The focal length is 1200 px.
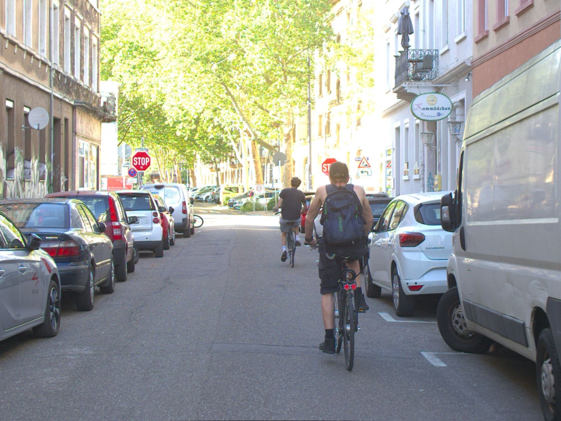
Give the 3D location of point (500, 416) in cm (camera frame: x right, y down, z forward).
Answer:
(154, 143, 844)

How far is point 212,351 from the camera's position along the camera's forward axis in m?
11.2

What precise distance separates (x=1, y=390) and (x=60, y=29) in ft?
97.4

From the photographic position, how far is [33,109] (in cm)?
3329

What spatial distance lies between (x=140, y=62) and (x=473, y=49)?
49603mm

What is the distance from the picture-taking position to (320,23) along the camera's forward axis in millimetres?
72454

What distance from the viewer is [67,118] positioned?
40118 millimetres

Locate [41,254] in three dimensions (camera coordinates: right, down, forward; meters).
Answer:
(-2.42, 0.44, 12.12)

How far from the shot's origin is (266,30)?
7042cm

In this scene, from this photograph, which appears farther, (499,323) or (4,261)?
(4,261)

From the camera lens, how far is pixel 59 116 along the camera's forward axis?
3345 cm

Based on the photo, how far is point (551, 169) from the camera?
7390 mm

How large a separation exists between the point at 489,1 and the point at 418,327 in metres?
16.9

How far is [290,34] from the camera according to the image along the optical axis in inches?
2857

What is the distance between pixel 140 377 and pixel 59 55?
2928 centimetres

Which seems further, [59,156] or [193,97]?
[193,97]

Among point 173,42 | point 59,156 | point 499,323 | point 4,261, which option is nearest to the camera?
point 499,323

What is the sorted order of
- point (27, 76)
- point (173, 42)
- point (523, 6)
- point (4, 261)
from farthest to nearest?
point (173, 42), point (27, 76), point (523, 6), point (4, 261)

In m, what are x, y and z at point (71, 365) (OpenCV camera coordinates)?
(-1.84, 1.36, 10.59)

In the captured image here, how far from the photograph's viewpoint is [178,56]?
2979 inches

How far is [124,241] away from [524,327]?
11953 mm

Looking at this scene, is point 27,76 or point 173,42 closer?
point 27,76

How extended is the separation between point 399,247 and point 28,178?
763 inches
